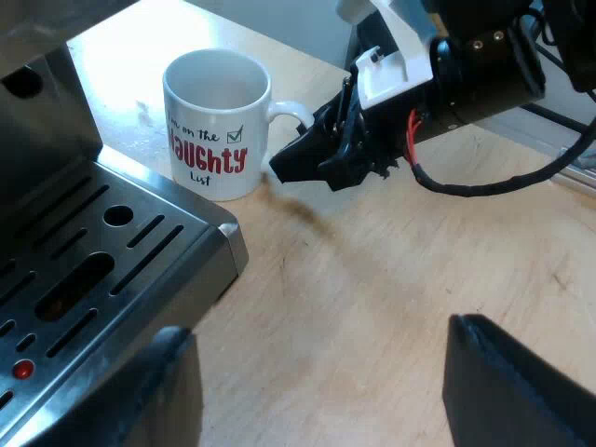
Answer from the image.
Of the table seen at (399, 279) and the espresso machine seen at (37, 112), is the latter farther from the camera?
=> no
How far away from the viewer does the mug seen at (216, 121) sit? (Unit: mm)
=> 403 mm
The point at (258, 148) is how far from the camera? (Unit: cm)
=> 44.6 cm
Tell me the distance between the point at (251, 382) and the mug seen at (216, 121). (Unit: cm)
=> 18.3 cm
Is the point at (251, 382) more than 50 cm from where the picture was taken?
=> no
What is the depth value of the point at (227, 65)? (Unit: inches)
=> 17.9 in
